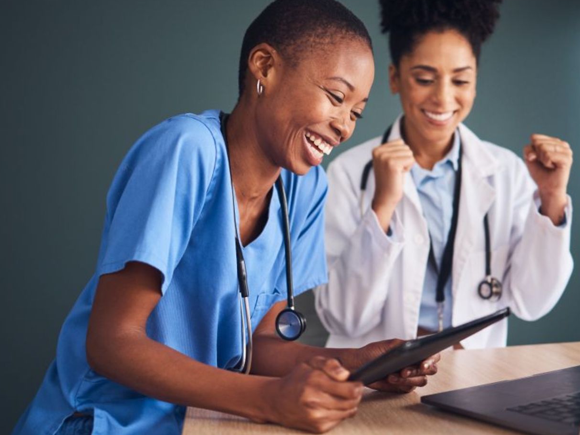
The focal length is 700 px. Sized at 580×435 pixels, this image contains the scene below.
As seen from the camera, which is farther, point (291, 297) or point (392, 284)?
point (392, 284)

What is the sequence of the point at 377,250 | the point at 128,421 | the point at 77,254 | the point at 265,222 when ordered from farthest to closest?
1. the point at 77,254
2. the point at 377,250
3. the point at 265,222
4. the point at 128,421

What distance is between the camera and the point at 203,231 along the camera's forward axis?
42.6 inches

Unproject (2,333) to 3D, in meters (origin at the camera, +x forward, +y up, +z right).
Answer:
(2.56, -0.42, -1.04)

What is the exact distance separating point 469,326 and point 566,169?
1.07 meters

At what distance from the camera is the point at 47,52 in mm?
2606

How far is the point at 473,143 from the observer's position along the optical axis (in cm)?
217

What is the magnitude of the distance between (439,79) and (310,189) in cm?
85

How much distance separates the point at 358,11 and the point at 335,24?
183cm

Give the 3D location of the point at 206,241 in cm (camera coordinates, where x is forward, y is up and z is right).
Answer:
(108, -4, -13)

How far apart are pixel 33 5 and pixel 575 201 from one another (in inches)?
92.7

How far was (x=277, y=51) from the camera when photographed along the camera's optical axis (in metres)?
1.13

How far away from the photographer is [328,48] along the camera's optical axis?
110 centimetres

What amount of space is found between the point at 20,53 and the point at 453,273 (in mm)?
1754

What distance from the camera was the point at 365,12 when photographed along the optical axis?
2863 millimetres

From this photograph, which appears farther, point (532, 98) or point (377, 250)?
point (532, 98)

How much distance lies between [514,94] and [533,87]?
3.8 inches

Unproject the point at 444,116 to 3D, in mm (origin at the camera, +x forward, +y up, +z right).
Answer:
(2038, 297, 454)

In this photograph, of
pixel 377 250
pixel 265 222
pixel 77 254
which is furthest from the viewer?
pixel 77 254

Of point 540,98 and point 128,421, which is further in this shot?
point 540,98

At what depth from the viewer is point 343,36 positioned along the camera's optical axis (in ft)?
3.65

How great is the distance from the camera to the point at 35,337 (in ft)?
8.48

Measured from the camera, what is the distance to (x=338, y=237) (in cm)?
208
